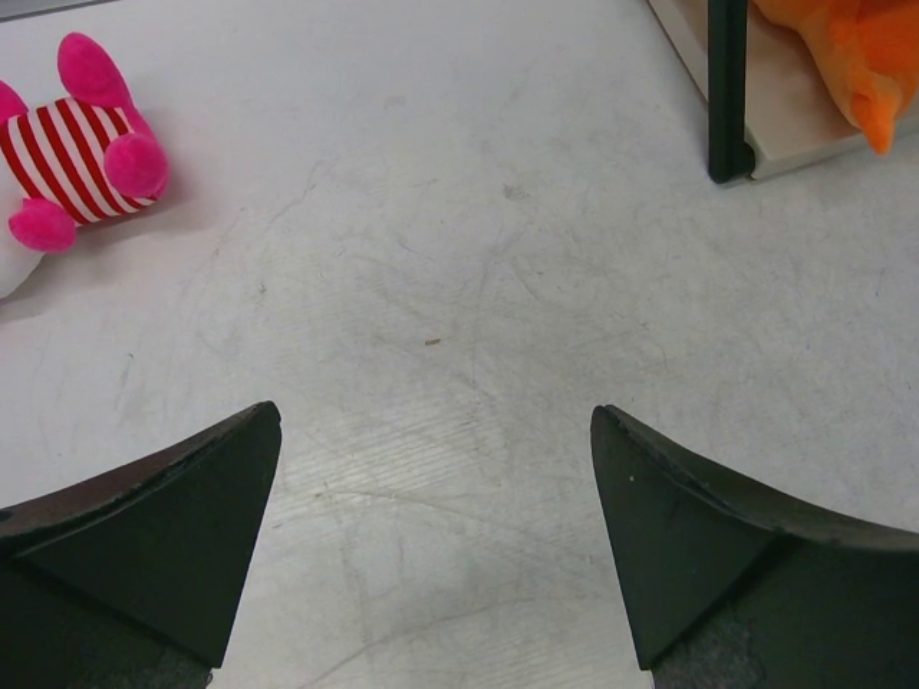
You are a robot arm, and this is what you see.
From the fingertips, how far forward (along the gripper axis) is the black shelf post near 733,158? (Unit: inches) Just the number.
11.2

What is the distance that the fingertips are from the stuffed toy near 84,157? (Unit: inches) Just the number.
12.9

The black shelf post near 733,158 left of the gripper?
no

